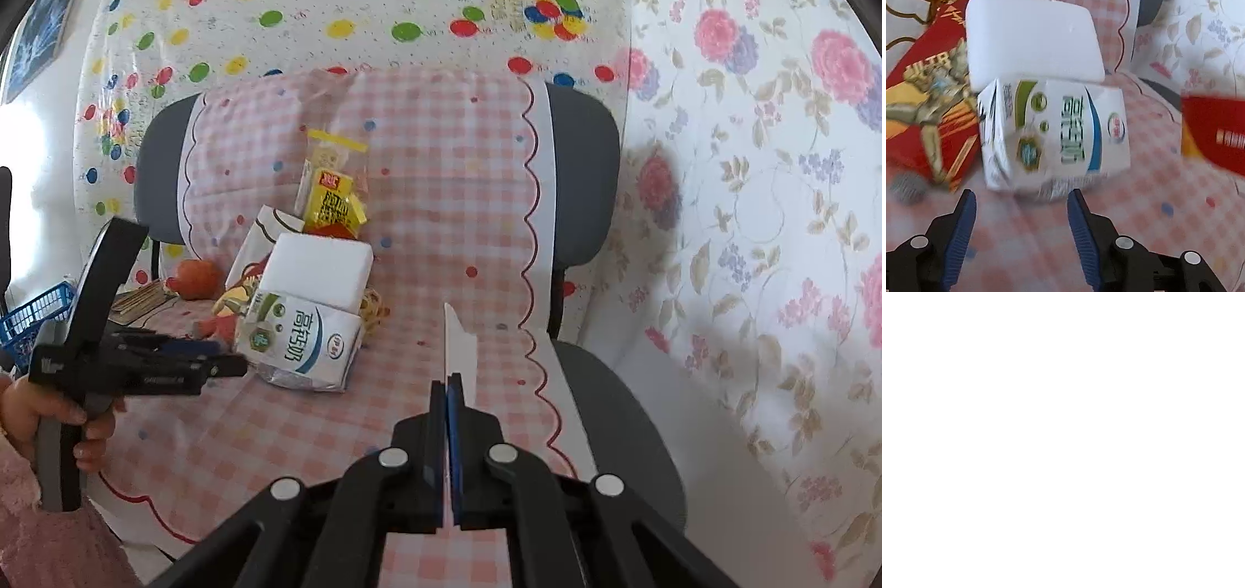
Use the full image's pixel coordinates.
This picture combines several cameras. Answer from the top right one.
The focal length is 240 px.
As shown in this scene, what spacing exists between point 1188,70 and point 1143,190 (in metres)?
0.502

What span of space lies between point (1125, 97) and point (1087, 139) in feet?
0.685

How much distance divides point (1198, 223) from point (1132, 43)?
1.063 ft

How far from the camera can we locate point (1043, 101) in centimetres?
14.7

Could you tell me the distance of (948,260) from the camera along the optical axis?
0.213 feet

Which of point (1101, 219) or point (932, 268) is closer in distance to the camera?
point (932, 268)

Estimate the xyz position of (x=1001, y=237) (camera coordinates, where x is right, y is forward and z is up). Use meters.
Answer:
(-0.037, 0.137, -0.057)

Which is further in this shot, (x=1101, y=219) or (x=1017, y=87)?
(x=1017, y=87)

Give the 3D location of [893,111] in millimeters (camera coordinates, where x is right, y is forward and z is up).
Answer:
(-114, 130, 22)

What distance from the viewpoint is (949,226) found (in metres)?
0.078

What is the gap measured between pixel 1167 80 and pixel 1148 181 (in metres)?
0.500

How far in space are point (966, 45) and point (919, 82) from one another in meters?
0.044

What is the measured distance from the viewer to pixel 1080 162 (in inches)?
6.46

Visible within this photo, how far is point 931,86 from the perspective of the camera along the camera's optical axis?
142 millimetres

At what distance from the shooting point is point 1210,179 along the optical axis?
26.0 cm

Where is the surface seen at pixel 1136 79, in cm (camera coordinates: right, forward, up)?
(13.2, 41.1, 11.8)

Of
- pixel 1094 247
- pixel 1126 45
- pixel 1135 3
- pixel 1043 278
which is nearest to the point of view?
pixel 1094 247

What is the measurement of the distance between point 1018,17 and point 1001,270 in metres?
0.161

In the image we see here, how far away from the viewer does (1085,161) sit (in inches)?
6.54

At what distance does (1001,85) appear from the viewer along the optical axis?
5.11 inches

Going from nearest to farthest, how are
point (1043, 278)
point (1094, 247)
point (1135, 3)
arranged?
1. point (1094, 247)
2. point (1043, 278)
3. point (1135, 3)

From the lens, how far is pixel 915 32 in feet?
0.578

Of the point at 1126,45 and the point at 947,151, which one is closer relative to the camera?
the point at 947,151
